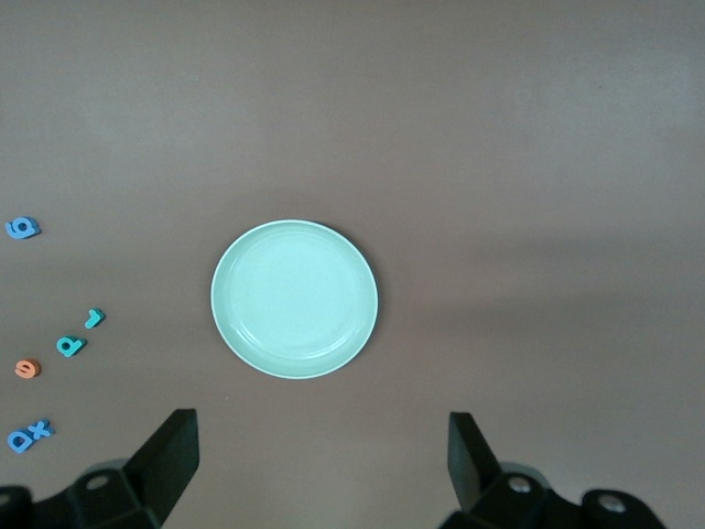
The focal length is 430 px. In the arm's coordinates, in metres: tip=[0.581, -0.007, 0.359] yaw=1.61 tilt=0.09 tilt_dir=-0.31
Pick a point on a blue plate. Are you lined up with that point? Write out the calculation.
Blue plate: pixel (294, 289)
Going straight down, the gripper lands at: (352, 257)
Gap right in the image ≈ -0.072 m
Gap up in the image ≈ -0.042 m
Image right, in the arm's axes = (cos(yaw), sin(yaw)) = (cos(1.61), sin(1.61)) = (-0.039, 0.999)
Image up, in the arm's axes = (-sin(yaw), cos(yaw)) = (-0.999, -0.039)
Move = gap right · image right + gap up · image up = -0.072 · (-0.039, 0.999) + (-0.042) · (-0.999, -0.039) = (0.045, -0.070) m
Goal = tip + move = (0.581, -0.007) + (0.045, -0.070) = (0.626, -0.077) m
Length of the move = √(0.045² + (-0.070)²) = 0.083 m
Lined up (within 0.02 m)? 0.083 ≥ 0.02, so no
